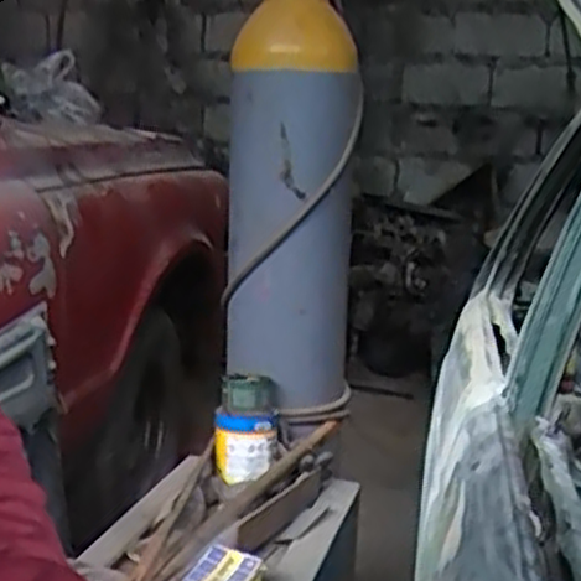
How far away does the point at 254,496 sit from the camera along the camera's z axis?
139.5 centimetres

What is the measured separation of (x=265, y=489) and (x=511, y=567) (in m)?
0.88

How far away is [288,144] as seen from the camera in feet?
4.72

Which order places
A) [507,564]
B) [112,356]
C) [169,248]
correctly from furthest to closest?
1. [169,248]
2. [112,356]
3. [507,564]

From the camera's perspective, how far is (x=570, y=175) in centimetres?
149.9

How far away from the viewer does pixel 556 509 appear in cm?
70.4

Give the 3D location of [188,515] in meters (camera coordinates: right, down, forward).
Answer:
(-0.155, 0.344, 1.379)

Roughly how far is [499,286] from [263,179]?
1.917 ft

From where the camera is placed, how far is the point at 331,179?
4.923 feet

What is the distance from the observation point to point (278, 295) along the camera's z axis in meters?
1.50

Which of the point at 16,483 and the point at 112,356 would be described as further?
the point at 112,356

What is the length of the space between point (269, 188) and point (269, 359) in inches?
11.20

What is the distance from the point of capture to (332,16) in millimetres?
1390

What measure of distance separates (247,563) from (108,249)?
1.18 metres

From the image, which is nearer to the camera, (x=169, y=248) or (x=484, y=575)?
(x=484, y=575)

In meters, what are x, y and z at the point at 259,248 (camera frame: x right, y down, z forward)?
(-0.051, -0.069, 1.492)

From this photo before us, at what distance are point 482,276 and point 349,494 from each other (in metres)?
0.61

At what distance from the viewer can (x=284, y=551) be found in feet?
4.34

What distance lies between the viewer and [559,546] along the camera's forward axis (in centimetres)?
64.9

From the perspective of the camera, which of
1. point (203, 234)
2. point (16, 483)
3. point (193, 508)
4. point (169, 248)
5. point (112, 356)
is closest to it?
point (16, 483)

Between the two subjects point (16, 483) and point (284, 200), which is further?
point (284, 200)

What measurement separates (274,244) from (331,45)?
1.072 ft

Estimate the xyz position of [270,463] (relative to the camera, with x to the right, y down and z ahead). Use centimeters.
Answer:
(-3.3, 28.5, 149.4)
